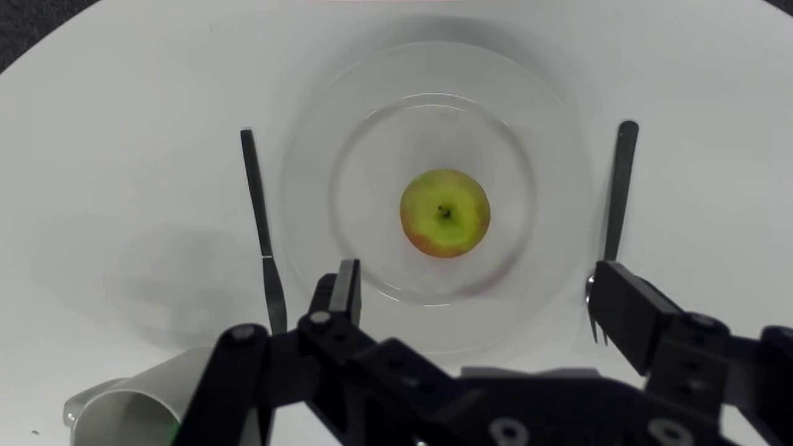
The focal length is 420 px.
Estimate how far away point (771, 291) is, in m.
0.36
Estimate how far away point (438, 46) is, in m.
0.34
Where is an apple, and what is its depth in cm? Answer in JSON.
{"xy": [444, 205], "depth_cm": 29.8}
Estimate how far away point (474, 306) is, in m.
0.36
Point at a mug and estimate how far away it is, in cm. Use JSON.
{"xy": [127, 412], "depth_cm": 34.0}
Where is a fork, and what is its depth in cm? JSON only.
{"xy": [629, 127], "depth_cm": 35.5}
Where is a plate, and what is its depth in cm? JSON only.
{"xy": [436, 106], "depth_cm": 35.4}
